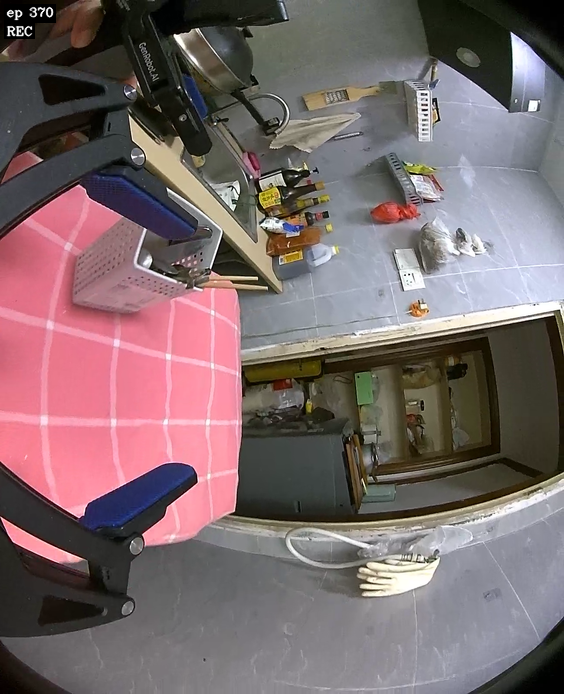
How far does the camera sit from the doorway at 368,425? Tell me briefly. Looks like 195.9cm.
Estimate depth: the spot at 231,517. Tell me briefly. About 98.0cm.
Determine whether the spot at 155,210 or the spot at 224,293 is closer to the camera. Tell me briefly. The spot at 155,210, I think.
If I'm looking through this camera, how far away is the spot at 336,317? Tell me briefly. 94.8cm, roughly.
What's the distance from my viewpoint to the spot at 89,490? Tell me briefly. Estimated at 23.1cm.
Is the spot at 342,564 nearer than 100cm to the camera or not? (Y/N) Y.
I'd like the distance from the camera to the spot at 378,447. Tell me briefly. That's 193.5cm.
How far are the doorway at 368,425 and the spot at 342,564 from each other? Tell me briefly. Looks like 143.2cm.
